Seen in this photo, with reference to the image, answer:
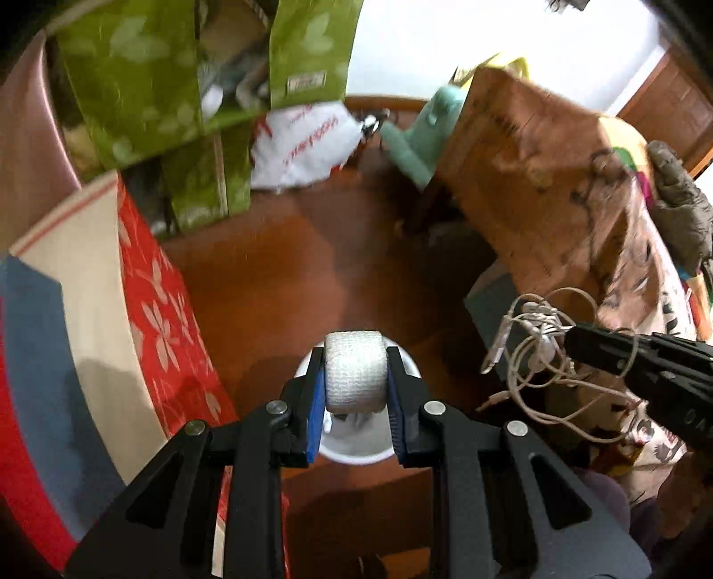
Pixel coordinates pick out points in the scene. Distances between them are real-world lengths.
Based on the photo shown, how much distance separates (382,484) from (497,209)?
0.56 m

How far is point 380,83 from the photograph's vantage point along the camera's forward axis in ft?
2.70

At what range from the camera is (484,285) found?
61.0cm

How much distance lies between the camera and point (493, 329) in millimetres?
608

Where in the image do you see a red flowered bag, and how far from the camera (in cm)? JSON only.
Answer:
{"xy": [165, 329], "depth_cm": 26.1}

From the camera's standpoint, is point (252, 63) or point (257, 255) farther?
point (257, 255)

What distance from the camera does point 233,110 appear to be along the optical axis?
0.988 ft

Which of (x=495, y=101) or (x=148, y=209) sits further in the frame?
(x=148, y=209)

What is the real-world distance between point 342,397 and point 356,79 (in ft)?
3.40

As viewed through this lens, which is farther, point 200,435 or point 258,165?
point 258,165

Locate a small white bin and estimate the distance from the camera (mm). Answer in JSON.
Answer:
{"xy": [357, 457], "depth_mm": 314}

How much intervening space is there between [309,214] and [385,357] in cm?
60.6

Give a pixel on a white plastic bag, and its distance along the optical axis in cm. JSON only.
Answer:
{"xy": [302, 142], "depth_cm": 58.5}

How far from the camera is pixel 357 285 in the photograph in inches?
24.32

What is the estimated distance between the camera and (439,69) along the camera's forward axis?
2.675ft

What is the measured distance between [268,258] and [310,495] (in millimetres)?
519

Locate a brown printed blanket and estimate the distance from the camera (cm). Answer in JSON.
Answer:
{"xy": [535, 178], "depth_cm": 31.2}

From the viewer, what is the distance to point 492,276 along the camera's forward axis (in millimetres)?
587

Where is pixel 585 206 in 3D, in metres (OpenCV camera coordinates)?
(0.300, -0.106, 0.255)

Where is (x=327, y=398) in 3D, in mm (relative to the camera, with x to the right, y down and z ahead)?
(-12, 45, 104)

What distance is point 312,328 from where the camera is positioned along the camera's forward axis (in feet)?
1.82
